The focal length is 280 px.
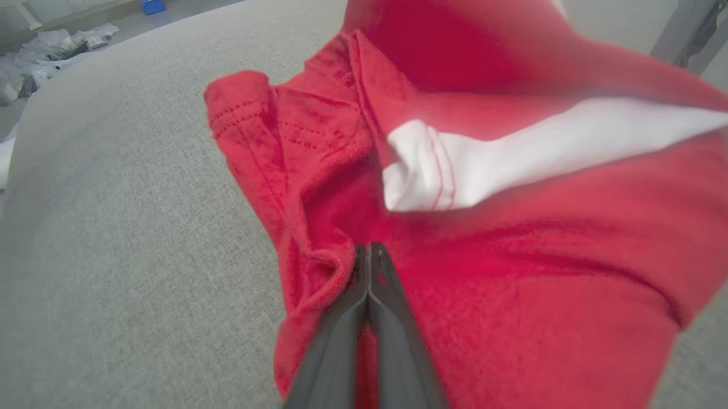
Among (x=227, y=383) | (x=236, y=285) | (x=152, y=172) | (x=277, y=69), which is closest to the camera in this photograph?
(x=227, y=383)

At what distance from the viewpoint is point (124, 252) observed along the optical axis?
127mm

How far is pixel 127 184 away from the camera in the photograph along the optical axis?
156 millimetres

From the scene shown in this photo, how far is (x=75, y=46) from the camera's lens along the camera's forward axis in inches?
41.14

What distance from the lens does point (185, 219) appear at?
0.133m

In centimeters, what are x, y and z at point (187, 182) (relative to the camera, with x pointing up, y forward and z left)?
(1.1, 14.9, 9.4)

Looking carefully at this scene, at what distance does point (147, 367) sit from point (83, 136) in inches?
7.68

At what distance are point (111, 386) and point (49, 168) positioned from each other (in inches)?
6.82

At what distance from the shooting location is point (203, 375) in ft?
0.297

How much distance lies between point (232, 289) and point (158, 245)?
0.049 m

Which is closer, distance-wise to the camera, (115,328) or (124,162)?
(115,328)

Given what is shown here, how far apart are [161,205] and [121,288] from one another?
45 millimetres

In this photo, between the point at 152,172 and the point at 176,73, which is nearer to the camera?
the point at 152,172

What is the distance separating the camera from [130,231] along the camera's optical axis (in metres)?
0.134

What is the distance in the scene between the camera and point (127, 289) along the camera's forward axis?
0.376 feet

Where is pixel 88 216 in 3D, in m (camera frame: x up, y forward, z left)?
(-0.007, 0.145, 0.147)

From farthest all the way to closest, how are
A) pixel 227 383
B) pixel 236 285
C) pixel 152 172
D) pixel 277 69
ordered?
pixel 277 69
pixel 152 172
pixel 236 285
pixel 227 383

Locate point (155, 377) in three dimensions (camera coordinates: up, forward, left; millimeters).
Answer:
(-60, 92, 70)

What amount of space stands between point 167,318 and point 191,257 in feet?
0.084

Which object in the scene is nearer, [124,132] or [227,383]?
[227,383]

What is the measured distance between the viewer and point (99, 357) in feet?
0.323

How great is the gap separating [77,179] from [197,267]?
125 millimetres

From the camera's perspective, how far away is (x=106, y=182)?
16.0 cm
